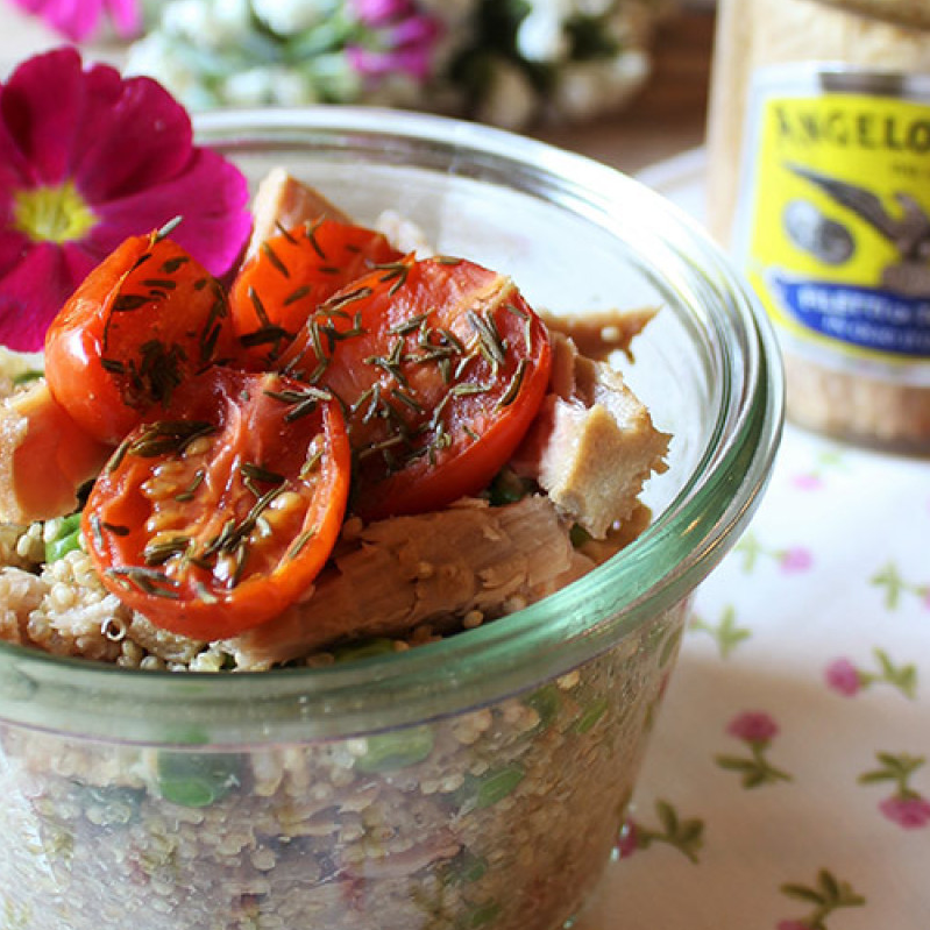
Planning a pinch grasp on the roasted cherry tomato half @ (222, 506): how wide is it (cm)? Around 2.5 cm across.
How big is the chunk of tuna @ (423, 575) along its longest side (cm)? It comes to about 3.8 cm.
